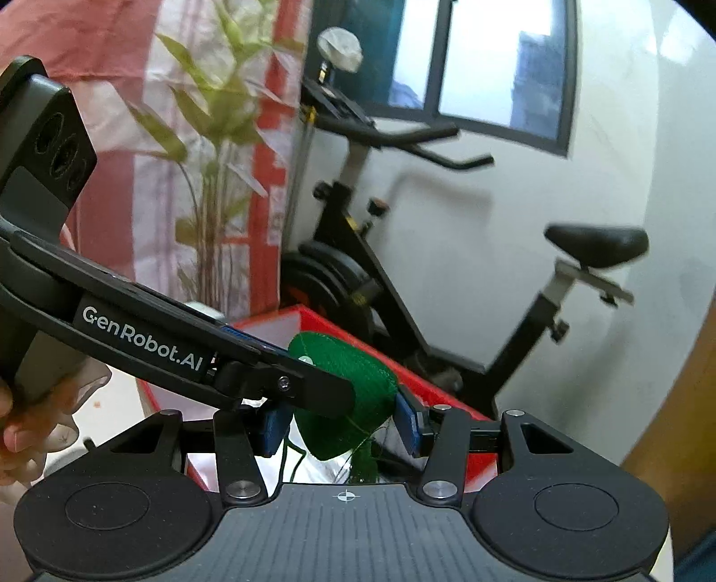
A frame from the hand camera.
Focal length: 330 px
Camera-to-point at (x=233, y=320) range (millimetres)?
about 788 mm
Distance of the point at (x=610, y=349) from the lens (millimetres)?
about 695 mm
Straight-line distance, the point at (x=610, y=349) to the point at (x=342, y=395) (millimetres)?
about 936 mm
what depth is the point at (x=180, y=378) at
[millimetres]
about 89 mm
